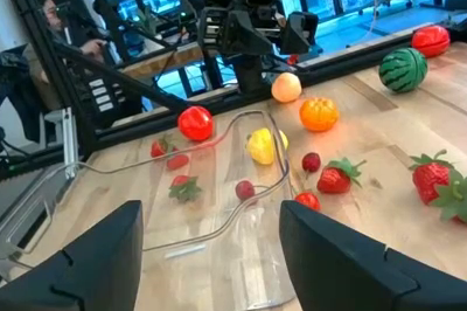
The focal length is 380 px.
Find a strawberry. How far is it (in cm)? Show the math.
Location: (341, 172)
Opposite edges: (321, 173), (356, 178)
Apparent size = sqrt((356 - 321)^2 + (178 - 173)^2) = 35 px
Actual size: about 3.7 cm
Depth = focal length * actual size / apparent size = 380 * 3.7 / 35 = 40.2 cm
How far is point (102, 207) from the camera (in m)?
0.553
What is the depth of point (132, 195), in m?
0.555
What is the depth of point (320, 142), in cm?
50.7
